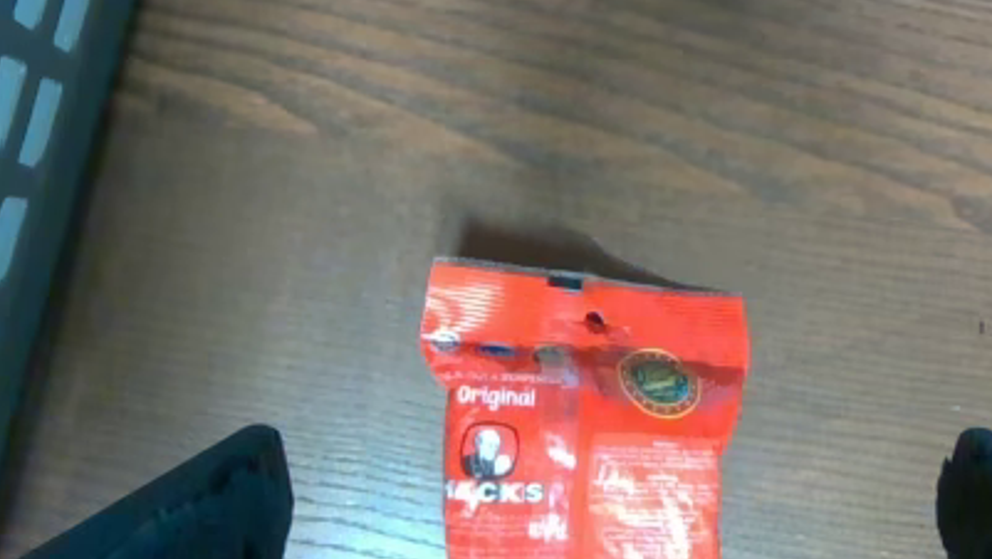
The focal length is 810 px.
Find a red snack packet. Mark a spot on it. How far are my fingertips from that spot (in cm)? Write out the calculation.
Where the fingertips would meet: at (600, 473), depth ~ 9.5 cm
Red snack packet: at (590, 369), depth ~ 25.5 cm
Ahead = object depth - fingertip depth = 25.5 - 9.5 = 16.0 cm
Right of the fingertips ~ -0.5 cm
Down from the fingertips ~ 2.4 cm
Total distance = sqrt(ahead**2 + right**2 + down**2) = sqrt(16.0**2 + (-0.5)**2 + 2.4**2) = 16.2 cm
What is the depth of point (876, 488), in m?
0.29
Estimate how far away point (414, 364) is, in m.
0.28
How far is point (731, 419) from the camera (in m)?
0.26
